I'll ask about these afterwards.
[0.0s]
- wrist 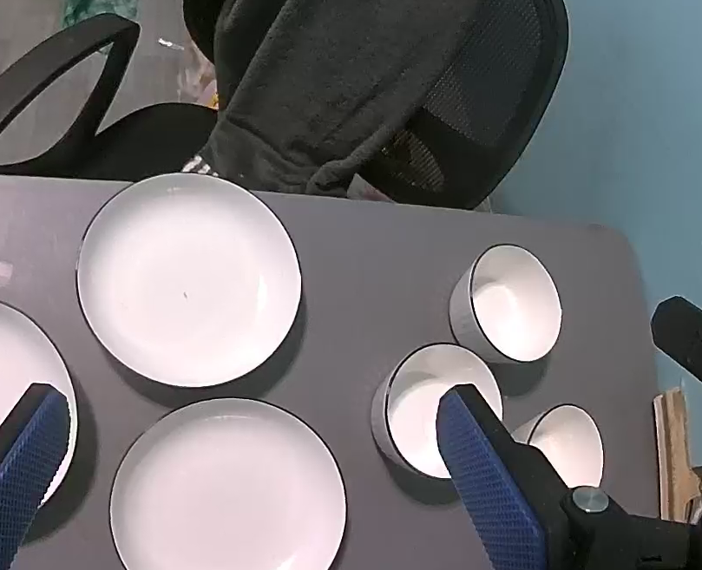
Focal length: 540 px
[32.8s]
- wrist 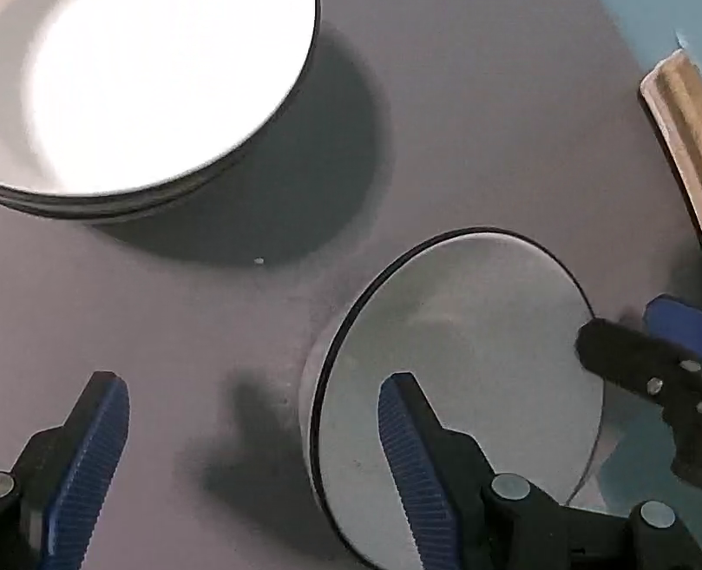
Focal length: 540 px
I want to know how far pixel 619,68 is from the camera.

27.6 centimetres

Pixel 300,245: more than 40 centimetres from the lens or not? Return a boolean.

false

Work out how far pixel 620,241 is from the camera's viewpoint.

26.4 centimetres

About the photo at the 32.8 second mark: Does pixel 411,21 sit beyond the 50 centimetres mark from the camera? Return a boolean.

false

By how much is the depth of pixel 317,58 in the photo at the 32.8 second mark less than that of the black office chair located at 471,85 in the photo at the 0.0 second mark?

35.4 centimetres

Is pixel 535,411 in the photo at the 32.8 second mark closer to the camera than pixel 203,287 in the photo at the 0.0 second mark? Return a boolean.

true

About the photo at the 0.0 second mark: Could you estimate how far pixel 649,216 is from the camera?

62.1 centimetres

